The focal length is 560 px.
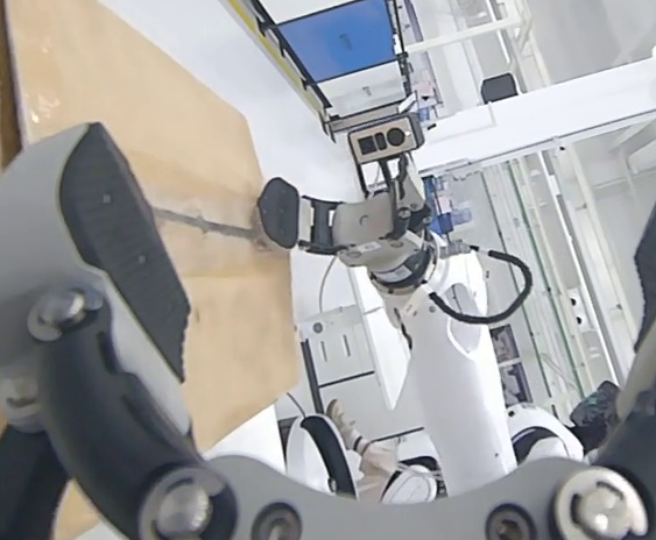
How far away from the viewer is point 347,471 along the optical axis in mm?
2385

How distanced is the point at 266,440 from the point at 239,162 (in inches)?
19.85

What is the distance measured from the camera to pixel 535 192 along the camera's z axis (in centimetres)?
655.3

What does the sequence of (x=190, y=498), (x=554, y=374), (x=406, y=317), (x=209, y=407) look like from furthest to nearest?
(x=554, y=374) → (x=406, y=317) → (x=209, y=407) → (x=190, y=498)

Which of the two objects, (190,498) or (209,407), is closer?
(190,498)

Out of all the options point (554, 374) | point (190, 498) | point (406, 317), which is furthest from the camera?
point (554, 374)

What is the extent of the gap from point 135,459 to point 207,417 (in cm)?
27.8

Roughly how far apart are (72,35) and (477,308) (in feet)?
1.394

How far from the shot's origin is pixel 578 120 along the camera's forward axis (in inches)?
181.43

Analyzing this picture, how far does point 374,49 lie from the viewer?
5424 mm

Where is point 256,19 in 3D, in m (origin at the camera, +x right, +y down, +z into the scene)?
(-0.599, -2.016, 4.301)

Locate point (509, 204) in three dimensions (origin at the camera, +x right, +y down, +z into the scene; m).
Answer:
(2.252, -0.780, 6.736)

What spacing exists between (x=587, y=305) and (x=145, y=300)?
6.945m

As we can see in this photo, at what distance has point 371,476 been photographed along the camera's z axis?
271.3 centimetres

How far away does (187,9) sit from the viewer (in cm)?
287.4

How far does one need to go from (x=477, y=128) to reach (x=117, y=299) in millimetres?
5074

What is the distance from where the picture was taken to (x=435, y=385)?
0.553 meters

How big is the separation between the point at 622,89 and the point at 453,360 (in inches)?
194.54

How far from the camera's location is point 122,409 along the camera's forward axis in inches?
3.01

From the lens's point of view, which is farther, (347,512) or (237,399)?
(237,399)

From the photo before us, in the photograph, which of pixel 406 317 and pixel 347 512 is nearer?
pixel 347 512

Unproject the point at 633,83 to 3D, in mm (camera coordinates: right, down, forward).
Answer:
(2699, -1601, 4454)

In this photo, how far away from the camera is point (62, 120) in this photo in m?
0.244
